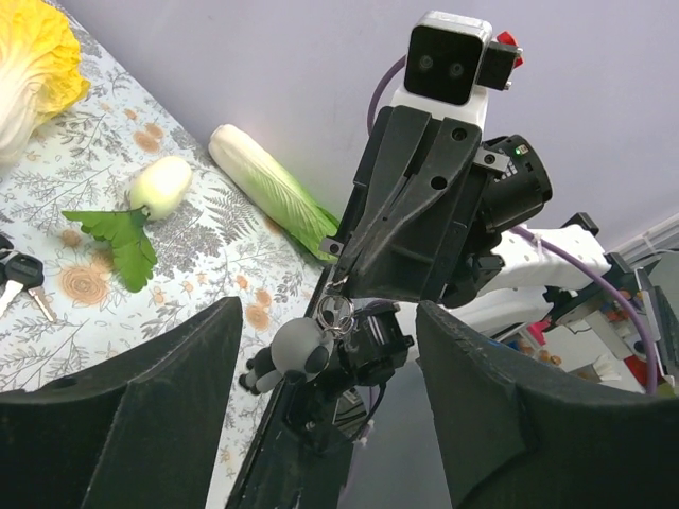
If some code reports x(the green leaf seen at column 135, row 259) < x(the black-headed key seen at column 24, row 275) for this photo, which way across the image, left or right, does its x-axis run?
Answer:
left
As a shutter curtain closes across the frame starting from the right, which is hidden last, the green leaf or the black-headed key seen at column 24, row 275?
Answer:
the black-headed key
